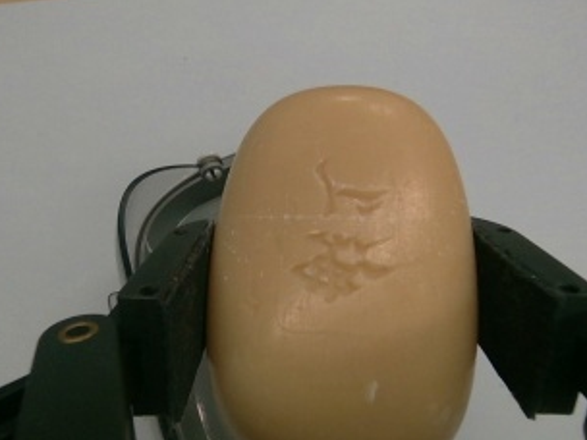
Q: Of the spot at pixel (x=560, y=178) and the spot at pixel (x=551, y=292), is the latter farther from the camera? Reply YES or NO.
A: NO
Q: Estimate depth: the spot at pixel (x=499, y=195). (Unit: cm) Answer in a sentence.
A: It's about 22.6 cm away.
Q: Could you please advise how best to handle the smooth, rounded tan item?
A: Please hold it firmly but gently by its sides, as its smooth surface may be slippery and could be dented.
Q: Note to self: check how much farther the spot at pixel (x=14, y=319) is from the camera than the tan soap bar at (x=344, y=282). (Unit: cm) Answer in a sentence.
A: The gap is 9.9 cm.
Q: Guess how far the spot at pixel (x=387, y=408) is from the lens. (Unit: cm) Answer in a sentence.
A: It's roughly 7.2 cm from the lens.
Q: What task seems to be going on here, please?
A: Gripping a soap bar
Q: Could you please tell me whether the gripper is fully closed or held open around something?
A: The gripper's jaws are held apart, with an object between them.
